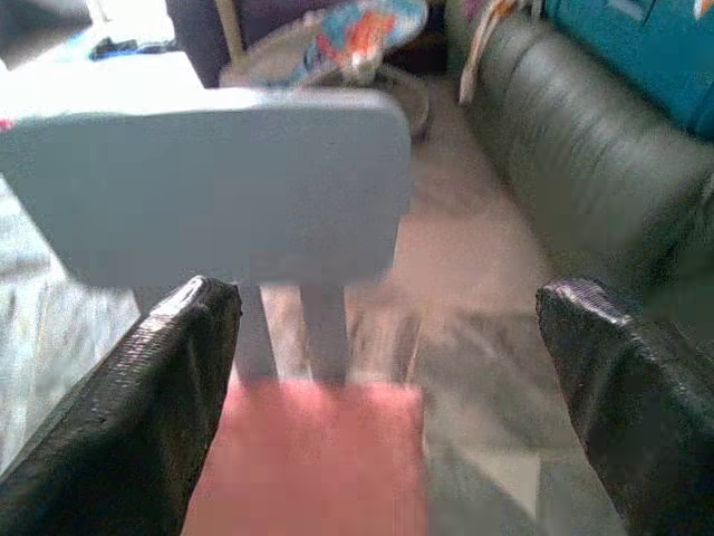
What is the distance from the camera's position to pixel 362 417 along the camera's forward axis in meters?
0.479

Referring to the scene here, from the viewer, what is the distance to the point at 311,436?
18.08 inches

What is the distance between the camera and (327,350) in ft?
1.681

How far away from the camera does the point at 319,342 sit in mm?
507

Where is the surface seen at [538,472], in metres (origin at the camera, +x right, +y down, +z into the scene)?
(0.318, 0.357, 0.783)

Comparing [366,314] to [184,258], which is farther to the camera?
[366,314]

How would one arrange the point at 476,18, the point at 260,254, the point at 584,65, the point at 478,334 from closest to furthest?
1. the point at 260,254
2. the point at 584,65
3. the point at 478,334
4. the point at 476,18

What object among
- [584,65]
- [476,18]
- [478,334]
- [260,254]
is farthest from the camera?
[476,18]

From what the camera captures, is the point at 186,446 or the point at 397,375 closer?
the point at 186,446

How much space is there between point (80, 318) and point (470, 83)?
43.95 inches

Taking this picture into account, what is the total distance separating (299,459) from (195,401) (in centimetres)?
40.1

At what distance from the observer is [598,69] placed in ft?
2.633

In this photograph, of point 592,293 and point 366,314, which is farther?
point 366,314

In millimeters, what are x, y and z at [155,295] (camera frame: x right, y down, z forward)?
(-210, 29, 475)

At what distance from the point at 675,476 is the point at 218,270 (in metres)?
0.430

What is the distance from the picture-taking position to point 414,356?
3.057ft

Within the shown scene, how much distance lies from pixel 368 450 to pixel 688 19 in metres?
0.704

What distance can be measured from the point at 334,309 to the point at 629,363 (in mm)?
419

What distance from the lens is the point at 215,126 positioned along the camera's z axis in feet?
1.224

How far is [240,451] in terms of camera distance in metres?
0.446

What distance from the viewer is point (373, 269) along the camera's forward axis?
1.489 feet

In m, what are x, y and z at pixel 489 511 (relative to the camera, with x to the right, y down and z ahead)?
(0.222, 0.405, 0.748)

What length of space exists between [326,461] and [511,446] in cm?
50.1
